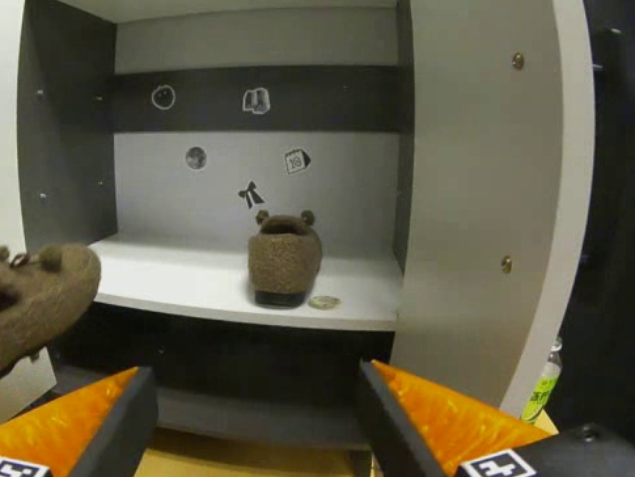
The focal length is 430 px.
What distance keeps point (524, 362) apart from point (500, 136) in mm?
112

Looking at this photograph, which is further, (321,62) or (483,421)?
(321,62)

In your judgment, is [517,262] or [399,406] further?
[517,262]

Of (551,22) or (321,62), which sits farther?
(321,62)

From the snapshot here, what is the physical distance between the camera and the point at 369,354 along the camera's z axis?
0.67 metres

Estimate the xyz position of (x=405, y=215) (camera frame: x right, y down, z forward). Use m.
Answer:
(0.118, -0.032, 0.553)

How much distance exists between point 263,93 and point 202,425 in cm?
56.1

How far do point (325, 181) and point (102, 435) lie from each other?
60.1 cm

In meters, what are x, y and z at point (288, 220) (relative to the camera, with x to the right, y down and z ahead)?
(-0.036, -0.025, 0.529)

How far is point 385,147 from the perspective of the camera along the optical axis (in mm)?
643

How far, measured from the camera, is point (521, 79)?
14.7cm

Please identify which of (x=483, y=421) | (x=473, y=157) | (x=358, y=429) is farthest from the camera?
(x=358, y=429)

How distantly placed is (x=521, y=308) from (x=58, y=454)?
0.17 metres

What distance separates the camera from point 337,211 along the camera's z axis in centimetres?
68.1

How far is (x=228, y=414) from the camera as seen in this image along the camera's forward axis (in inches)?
19.70

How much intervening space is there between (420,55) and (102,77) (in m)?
0.54

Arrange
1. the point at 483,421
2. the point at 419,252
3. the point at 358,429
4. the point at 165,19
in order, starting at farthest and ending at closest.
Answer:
1. the point at 165,19
2. the point at 358,429
3. the point at 419,252
4. the point at 483,421

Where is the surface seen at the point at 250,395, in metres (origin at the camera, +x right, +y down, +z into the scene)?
(-0.085, 0.252, 0.547)

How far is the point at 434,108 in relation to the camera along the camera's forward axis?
0.30 metres

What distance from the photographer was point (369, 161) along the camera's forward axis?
25.68 inches

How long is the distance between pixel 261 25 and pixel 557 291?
642mm

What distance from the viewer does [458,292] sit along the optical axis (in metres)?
0.24

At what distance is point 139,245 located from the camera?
636 mm
